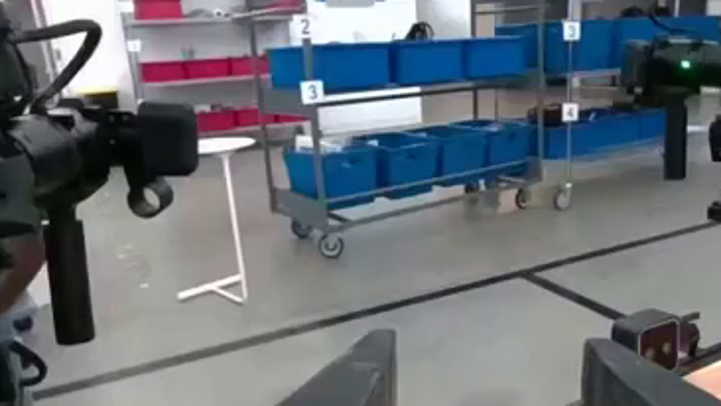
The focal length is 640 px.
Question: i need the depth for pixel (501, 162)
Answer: 3.30 m

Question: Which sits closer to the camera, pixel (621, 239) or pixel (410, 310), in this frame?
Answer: pixel (410, 310)

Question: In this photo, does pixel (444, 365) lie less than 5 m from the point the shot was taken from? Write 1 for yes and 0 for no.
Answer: 1

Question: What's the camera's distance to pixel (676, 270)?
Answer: 2.49 m

